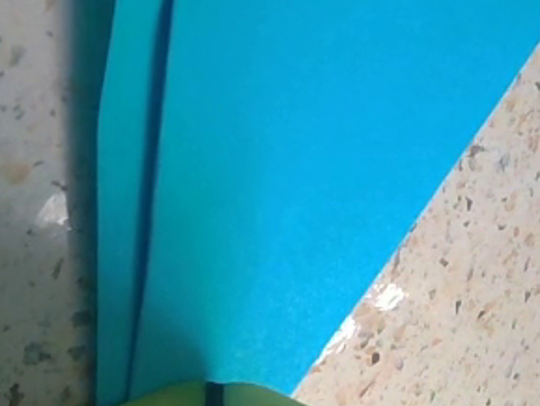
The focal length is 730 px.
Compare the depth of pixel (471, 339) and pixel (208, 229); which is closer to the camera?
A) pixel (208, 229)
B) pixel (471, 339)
A

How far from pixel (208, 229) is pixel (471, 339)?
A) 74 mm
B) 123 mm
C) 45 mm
A

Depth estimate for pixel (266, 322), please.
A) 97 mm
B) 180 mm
A

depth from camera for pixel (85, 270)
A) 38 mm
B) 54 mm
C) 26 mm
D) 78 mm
D

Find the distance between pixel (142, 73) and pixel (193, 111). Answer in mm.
8 mm

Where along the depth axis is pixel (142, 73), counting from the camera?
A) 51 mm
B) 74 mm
B

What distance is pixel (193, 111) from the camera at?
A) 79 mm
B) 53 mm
A

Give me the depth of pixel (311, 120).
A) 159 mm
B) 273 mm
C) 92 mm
C

